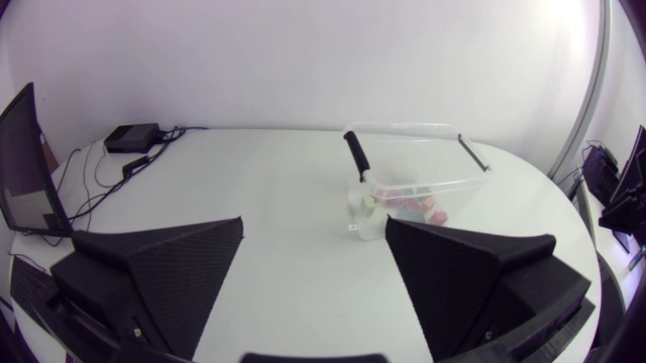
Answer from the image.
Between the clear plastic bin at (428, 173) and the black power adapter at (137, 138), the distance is 35.7 inches.
